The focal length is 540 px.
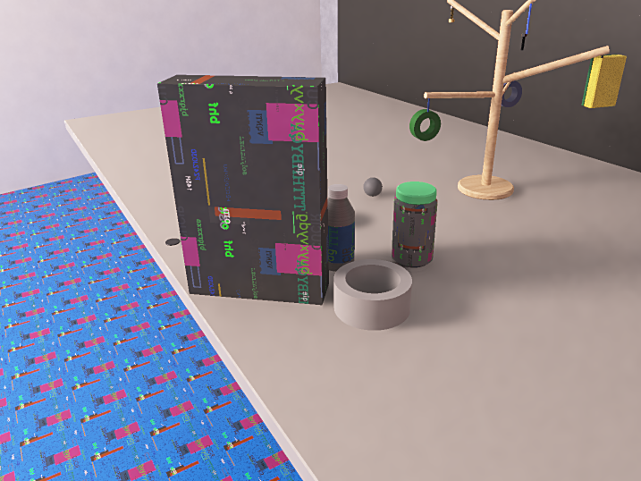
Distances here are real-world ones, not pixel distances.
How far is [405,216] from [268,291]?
0.772 ft

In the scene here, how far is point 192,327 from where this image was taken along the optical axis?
2014 mm

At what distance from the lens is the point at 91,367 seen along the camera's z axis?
182.7 cm

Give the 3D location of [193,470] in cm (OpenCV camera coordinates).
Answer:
(-33.9, 61.4, 145.1)

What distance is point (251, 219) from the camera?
0.728 meters

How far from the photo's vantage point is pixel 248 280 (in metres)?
0.775

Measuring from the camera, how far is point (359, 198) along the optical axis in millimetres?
1113

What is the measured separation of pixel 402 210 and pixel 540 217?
35.4 cm

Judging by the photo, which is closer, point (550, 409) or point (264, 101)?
point (550, 409)

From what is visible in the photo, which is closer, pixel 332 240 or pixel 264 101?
pixel 264 101

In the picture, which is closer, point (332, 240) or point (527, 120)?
point (332, 240)

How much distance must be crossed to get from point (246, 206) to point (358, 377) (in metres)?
0.265

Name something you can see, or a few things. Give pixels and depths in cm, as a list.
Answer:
- jar [414, 223]: 81.9 cm
- bottle [340, 227]: 81.9 cm

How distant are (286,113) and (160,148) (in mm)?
883

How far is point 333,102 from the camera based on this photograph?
188.1 cm

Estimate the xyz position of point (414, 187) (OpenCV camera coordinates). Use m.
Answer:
(0.146, -0.082, 0.831)

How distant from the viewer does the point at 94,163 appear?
134.9cm

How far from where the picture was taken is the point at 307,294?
768mm
